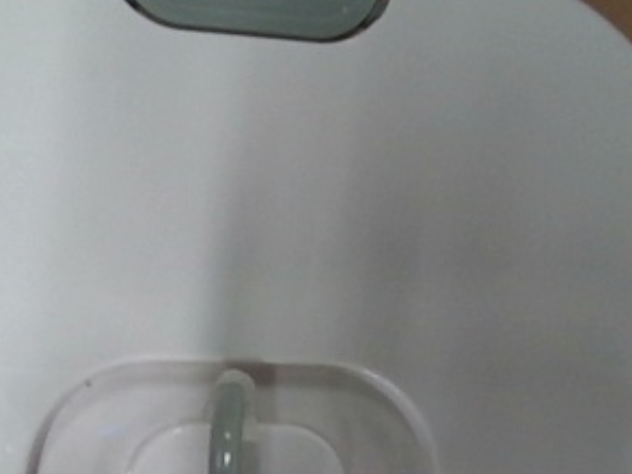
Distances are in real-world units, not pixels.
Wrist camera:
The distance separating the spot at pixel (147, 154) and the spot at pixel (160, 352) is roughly 47 millimeters.
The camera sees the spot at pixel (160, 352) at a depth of 195 millimeters.
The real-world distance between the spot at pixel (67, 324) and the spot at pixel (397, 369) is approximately 80 millimeters.
